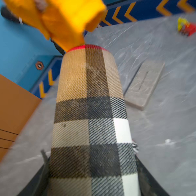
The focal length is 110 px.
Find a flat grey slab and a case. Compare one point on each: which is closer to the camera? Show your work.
Flat grey slab: at (145, 83), depth ≈ 36.6 cm
Case: at (89, 110), depth ≈ 7.2 cm
Depths: 7.2 < 36.6
Closer to the camera: case
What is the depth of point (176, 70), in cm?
34.2
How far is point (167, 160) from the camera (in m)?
0.257
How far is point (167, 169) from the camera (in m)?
0.250
